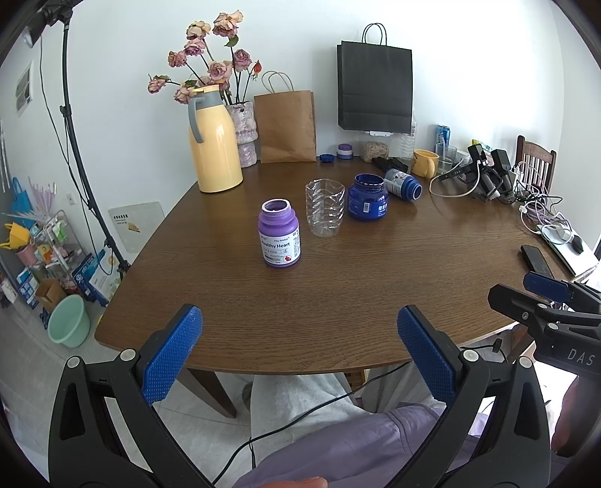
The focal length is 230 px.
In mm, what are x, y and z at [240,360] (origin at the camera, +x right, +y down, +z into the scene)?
(-72, 148, 248)

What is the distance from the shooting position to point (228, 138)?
582 millimetres

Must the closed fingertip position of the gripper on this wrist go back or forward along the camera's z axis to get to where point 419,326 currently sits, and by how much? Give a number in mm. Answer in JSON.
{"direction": "back", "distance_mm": 45}

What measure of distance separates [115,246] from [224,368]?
2.772 feet

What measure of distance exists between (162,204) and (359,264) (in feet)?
3.373

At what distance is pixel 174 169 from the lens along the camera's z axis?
2.960 feet

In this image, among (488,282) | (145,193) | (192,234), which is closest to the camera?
(488,282)

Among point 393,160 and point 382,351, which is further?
point 393,160

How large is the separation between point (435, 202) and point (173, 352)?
0.648 metres

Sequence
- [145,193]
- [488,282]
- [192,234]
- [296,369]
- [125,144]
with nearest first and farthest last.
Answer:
[296,369]
[488,282]
[192,234]
[125,144]
[145,193]

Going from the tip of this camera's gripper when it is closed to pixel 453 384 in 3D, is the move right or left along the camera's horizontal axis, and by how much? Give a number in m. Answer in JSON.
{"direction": "right", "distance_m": 0.052}

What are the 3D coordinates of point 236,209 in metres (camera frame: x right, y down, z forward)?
(-0.153, -0.074, 0.550)

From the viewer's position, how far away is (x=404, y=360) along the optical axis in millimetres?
236

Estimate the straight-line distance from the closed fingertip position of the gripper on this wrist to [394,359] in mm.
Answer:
193

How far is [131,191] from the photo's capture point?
95.0cm

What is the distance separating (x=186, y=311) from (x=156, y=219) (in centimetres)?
119.2

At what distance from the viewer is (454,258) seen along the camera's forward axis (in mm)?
367

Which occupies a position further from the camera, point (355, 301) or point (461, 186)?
point (461, 186)

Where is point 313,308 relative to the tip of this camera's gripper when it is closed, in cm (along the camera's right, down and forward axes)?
(2.1, 6.1, 18.0)

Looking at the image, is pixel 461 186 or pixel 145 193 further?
pixel 145 193

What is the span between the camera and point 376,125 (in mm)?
695

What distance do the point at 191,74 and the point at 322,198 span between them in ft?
2.470

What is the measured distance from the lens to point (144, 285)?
13.69 inches

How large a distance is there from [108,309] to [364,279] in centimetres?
45.5

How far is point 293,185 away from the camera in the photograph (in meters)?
0.645

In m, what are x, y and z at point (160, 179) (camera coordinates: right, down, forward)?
(-0.653, -0.280, 0.927)

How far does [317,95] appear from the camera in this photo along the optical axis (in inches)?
28.93
